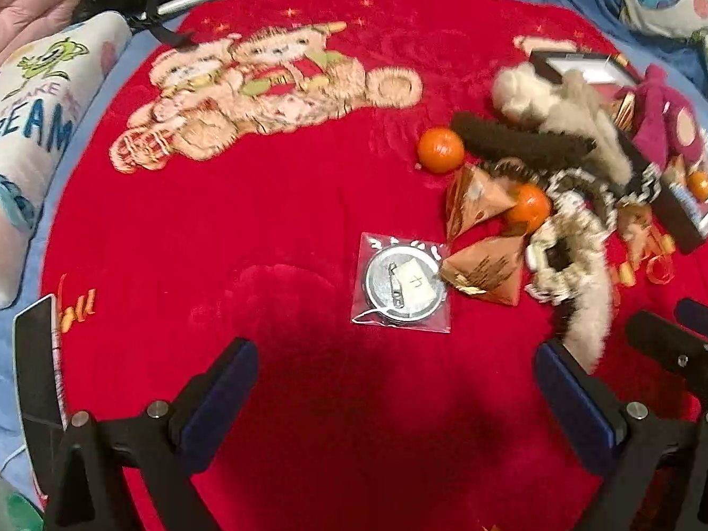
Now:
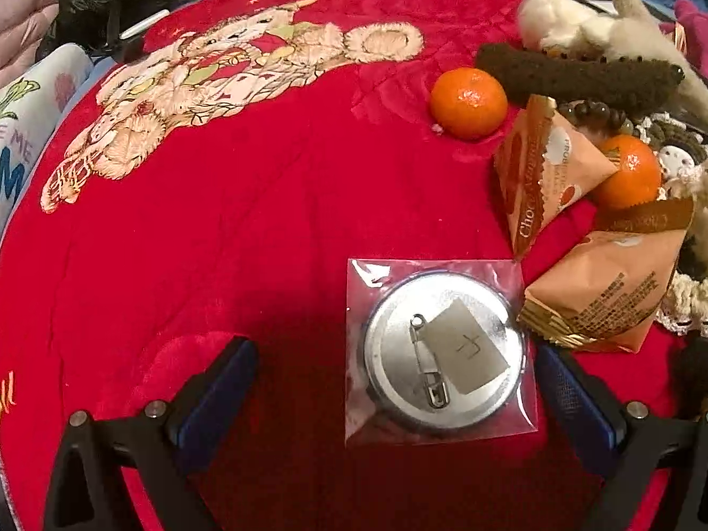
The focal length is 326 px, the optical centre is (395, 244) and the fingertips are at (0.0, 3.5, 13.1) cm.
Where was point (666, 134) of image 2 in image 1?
[574, 183]
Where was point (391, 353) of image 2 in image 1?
[378, 279]
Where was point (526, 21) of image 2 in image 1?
[496, 89]
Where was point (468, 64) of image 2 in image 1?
[447, 121]
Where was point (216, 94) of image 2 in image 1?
[273, 109]
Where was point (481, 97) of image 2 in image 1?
[447, 149]
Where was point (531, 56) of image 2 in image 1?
[487, 123]
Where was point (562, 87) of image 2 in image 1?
[500, 148]
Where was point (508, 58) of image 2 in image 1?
[471, 124]
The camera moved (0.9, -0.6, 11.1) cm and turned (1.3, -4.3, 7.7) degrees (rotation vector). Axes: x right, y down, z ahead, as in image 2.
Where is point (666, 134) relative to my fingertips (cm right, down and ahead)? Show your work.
In image 1: (574, 183)
Lens distortion: too large to triangulate
Estimated depth ≈ 13.6 cm
Right of the camera ≈ 16.1 cm
Down from the camera ≈ -6.6 cm
From the fingertips = (right, down, depth) - fingertips = (16.1, -6.6, 13.6) - (0.0, 3.5, 13.1) = (16.1, -10.1, 0.5) cm
Would the fingertips close on that exact spot? no
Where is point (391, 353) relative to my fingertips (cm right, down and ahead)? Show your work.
In image 1: (378, 279)
Lens distortion: too large to triangulate
Estimated depth ≈ 9.7 cm
Right of the camera ≈ -0.1 cm
Down from the camera ≈ 3.4 cm
From the fingertips = (right, down, depth) - fingertips = (-0.1, 3.4, 9.7) - (0.0, 3.5, 13.1) = (-0.1, -0.1, -3.4) cm
Would the fingertips close on that exact spot? maybe
